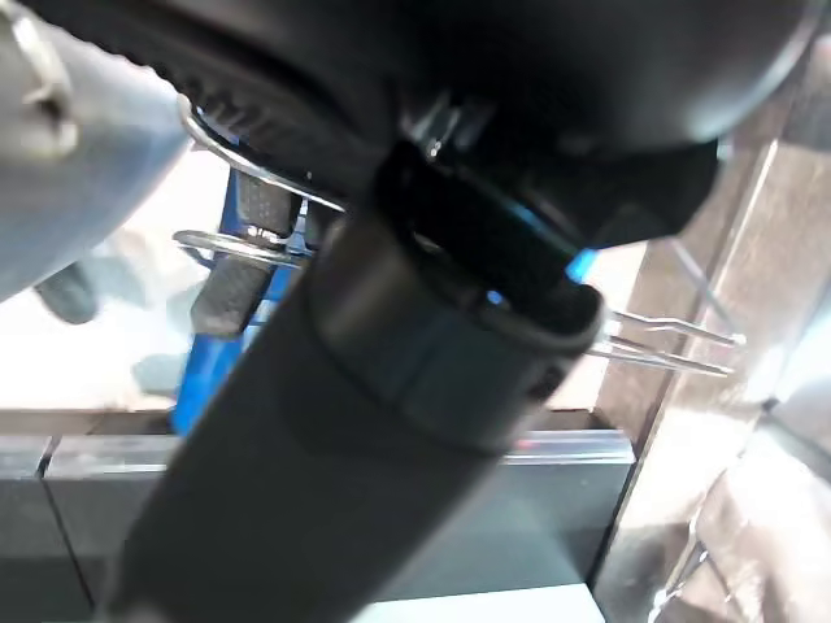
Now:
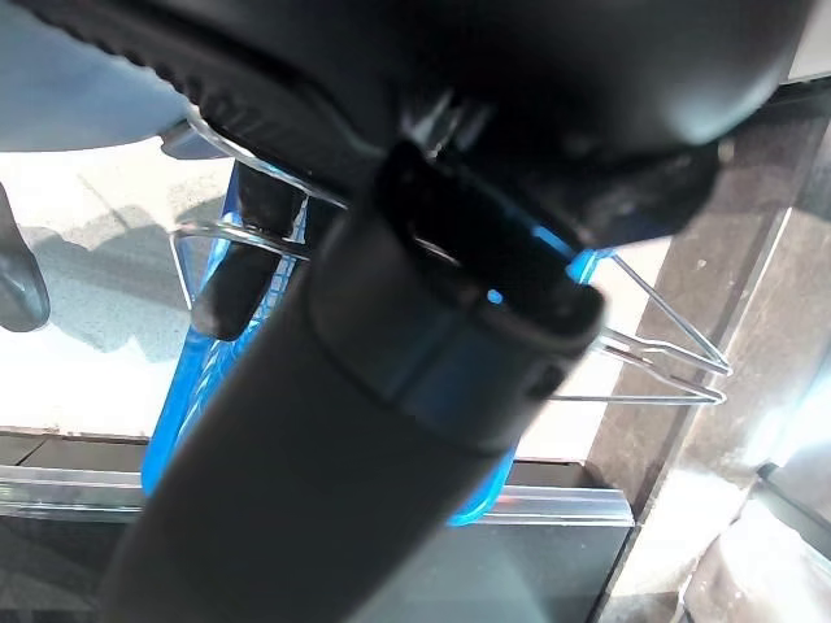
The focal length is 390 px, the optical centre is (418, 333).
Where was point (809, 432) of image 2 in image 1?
[812, 366]
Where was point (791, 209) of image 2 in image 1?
[776, 143]
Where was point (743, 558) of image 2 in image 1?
[748, 489]
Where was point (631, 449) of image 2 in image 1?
[633, 393]
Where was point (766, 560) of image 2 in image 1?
[771, 490]
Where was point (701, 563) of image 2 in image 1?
[709, 495]
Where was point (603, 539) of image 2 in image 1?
[604, 475]
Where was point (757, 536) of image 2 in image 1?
[762, 468]
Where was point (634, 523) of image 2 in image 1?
[635, 460]
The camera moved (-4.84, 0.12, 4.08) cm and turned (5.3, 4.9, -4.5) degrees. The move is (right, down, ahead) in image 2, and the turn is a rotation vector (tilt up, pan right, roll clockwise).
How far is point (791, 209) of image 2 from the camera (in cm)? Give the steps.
Same point in image 1: (776, 143)
Lens distortion: small
Corrected for the turn = (776, 143) rotated by (-5.3, -4.9, 4.5) degrees = (719, 221)
Shift in x = 719 - 791 = -72 px
Pixels from centre = 719 - 418 = 301 px
Depth = (focal length * move right - pixels from centre * move ahead) / shift = (390 * (-4.84) - 301 * 4.08) / (-72) = (-1887.6 - 1228.08) / (-72) = -3115.68 / (-72) = 43.3 cm
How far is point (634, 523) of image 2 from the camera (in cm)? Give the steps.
Same point in image 1: (635, 460)
Lens distortion: small
Corrected for the turn = (635, 460) rotated by (-5.3, -4.9, 4.5) degrees = (588, 510)
Shift in x = 588 - 634 = -46 px
Pixels from centre = 588 - 418 = 170 px
Depth = (focal length * move right - pixels from centre * move ahead) / shift = (390 * (-4.84) - 170 * 4.08) / (-46) = (-1887.6 - 693.6) / (-46) = -2581.2 / (-46) = 56.1 cm
